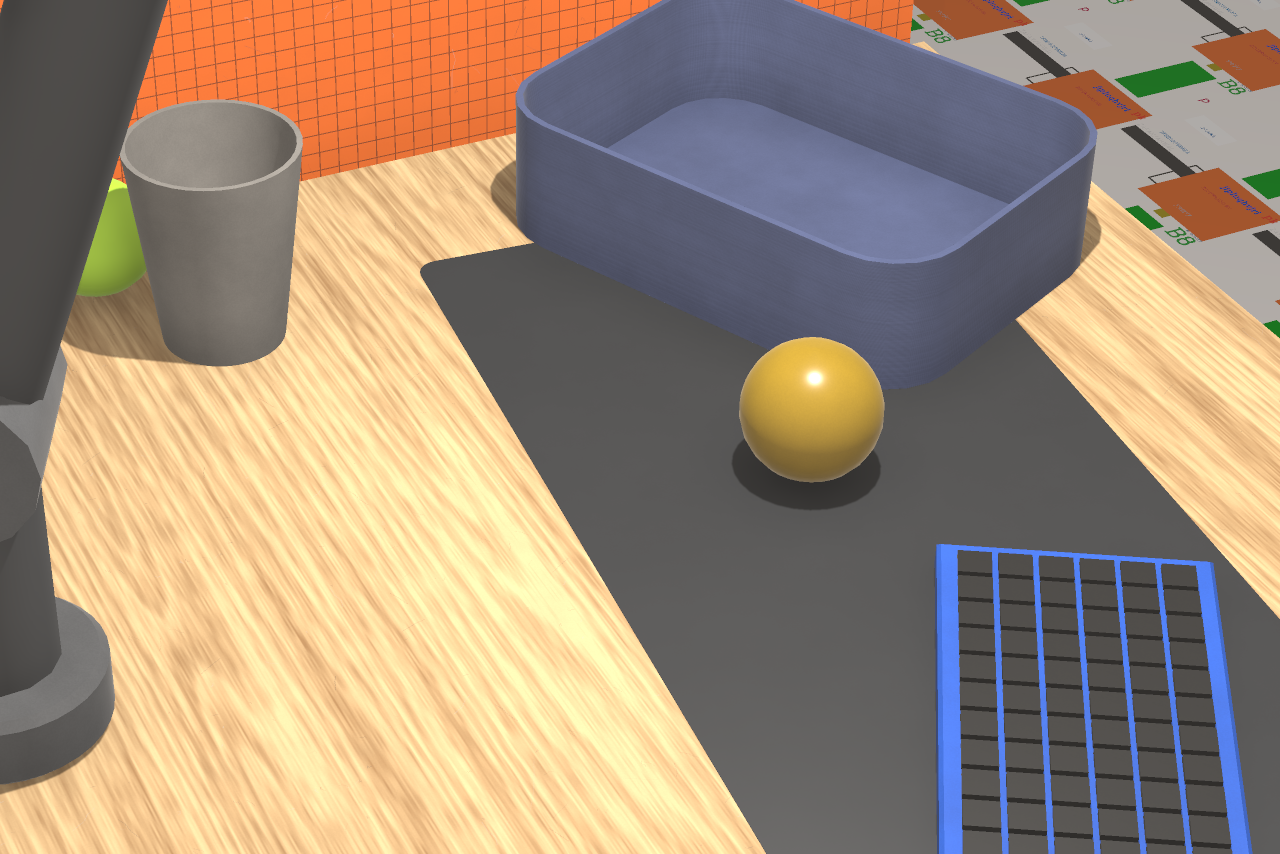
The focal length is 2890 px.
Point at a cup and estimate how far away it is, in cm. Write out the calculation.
Pixel: (220, 231)
Endpoints: (192, 362), (215, 100)
Size in pixels = sqrt((215 - 192)^2 + (362 - 100)^2) = 263 px
Actual size: about 13.6 cm
Distance from the camera = focal length * actual size / size in pixels = 2890 * 13.6 / 263 = 149.4 cm
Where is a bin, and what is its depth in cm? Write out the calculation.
Pixel: (812, 165)
Endpoints: (525, 79), (1064, 280)
Size in pixels = sqrt((1064 - 525)^2 + (280 - 79)^2) = 575 px
Actual size: about 31.5 cm
Distance from the camera = focal length * actual size / size in pixels = 2890 * 31.5 / 575 = 158.3 cm
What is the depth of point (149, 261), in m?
1.468
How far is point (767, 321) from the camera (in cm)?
150.8
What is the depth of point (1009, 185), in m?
1.632
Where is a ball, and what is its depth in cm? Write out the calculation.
Pixel: (811, 409)
Endpoints: (739, 409), (883, 409)
Size in pixels = 883 - 739 = 144 px
Actual size: about 6.9 cm
Distance from the camera = focal length * actual size / size in pixels = 2890 * 6.9 / 144 = 138.5 cm
